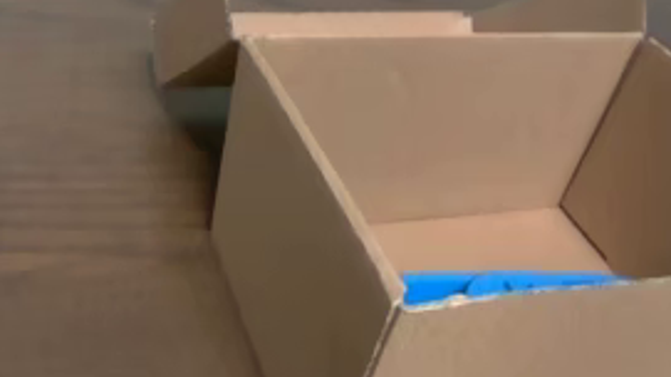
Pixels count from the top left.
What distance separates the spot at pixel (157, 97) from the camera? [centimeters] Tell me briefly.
Somewhere near 43.5 centimetres.

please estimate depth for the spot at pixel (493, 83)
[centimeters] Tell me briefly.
Estimated at 36.0 centimetres.

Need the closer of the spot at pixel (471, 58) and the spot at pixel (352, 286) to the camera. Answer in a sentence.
That would be the spot at pixel (352, 286).

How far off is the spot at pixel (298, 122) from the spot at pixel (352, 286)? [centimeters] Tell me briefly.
Just about 6.0 centimetres.

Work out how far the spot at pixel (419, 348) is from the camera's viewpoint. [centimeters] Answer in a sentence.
The depth is 21.8 centimetres.

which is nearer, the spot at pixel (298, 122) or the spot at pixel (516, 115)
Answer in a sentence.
The spot at pixel (298, 122) is in front.

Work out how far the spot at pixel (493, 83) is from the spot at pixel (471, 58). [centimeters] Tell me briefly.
About 2.0 centimetres apart.

